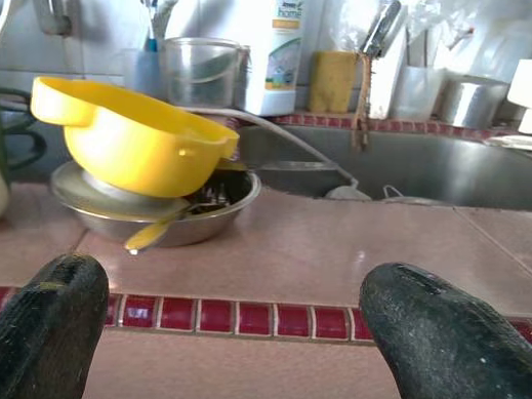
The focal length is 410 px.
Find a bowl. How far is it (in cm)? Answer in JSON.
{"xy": [134, 142], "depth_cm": 22.9}
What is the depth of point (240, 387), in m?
0.22
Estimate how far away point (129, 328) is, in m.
0.20
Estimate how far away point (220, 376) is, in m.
0.22
